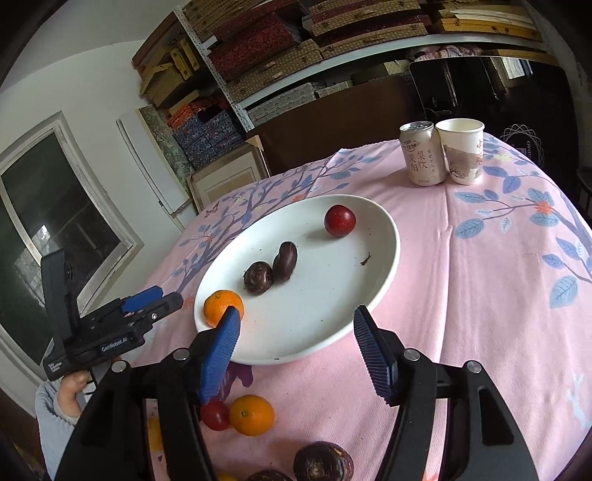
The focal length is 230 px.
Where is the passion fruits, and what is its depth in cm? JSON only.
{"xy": [258, 278], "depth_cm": 25.9}
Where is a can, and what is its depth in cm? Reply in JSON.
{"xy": [422, 154], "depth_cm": 26.0}
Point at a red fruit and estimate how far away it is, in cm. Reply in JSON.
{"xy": [215, 415], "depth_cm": 15.2}
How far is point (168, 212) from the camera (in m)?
1.362
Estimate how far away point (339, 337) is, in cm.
15.5
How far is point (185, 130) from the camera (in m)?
1.301
